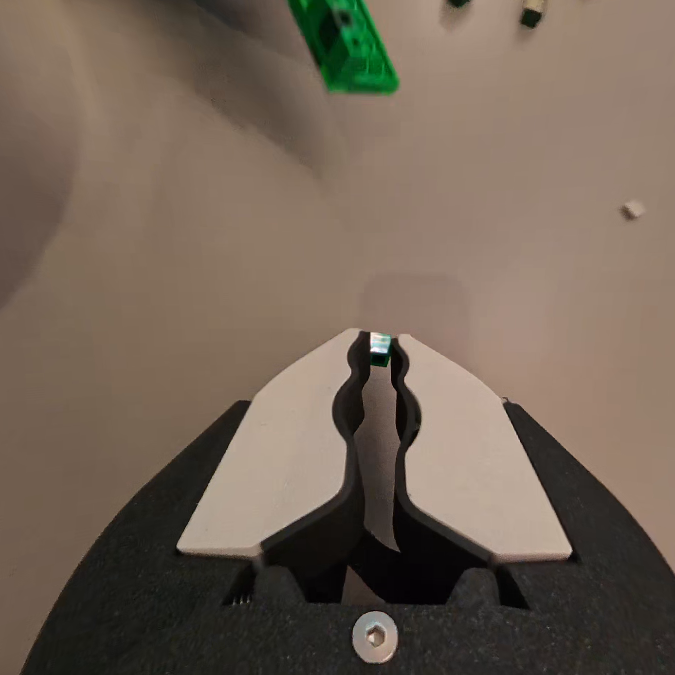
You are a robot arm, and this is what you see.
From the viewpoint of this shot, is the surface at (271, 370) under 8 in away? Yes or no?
Yes
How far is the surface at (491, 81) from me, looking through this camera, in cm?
21.3
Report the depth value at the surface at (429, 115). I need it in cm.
20.5
